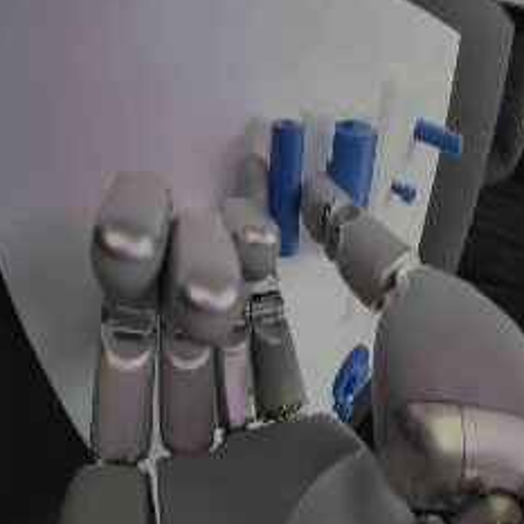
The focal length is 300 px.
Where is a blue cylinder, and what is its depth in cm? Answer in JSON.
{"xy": [351, 142], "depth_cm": 15.2}
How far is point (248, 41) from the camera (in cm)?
11.8
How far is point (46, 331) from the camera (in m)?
0.09
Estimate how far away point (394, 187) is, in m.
0.25
